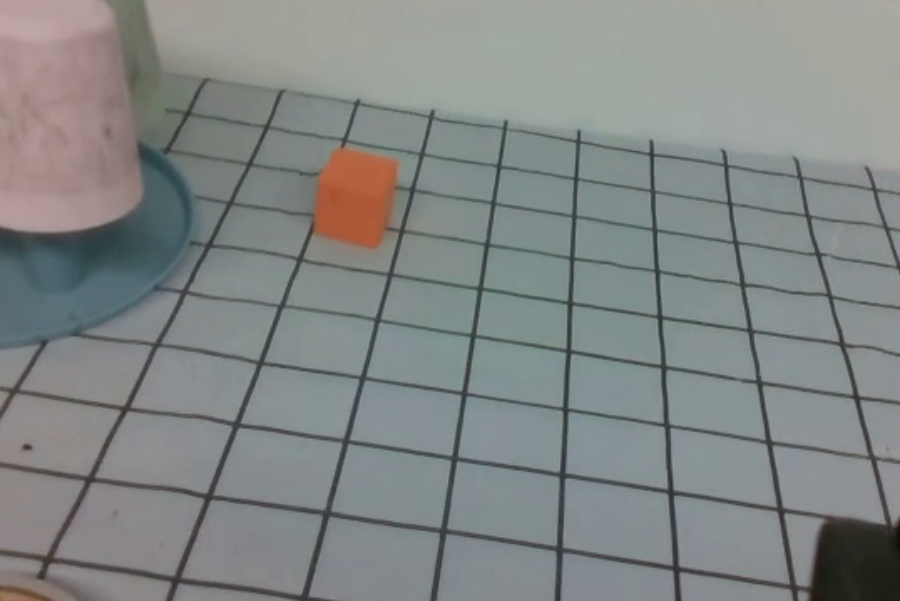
1. If this photo were mirrored left-to-right, would the orange cube at (x=355, y=191) appear on the right or left of the pink cup?
left
2. From the camera's view, is the claim 'the pink cup is not left of the orange cube at (x=355, y=191)' mistaken?
yes
